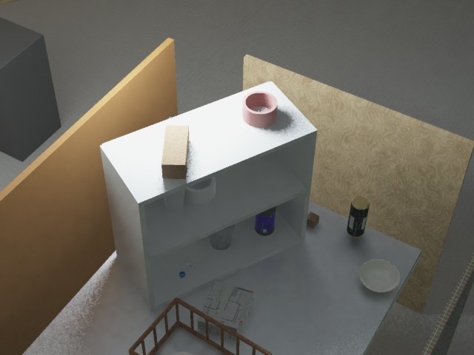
d(the block near 312,220, the box near 175,151): 0.6 m
point-to-point distance the can near 358,216–the bowl near 379,275: 0.2 m
the bowl near 379,275 compared to the box near 175,151, nearer: the box
depth reading for the can near 358,216: 2.4 m
the block near 312,220 depth estimate: 2.5 m
closer: point 229,195 or point 1,24: point 229,195
depth of point 267,213: 2.4 m
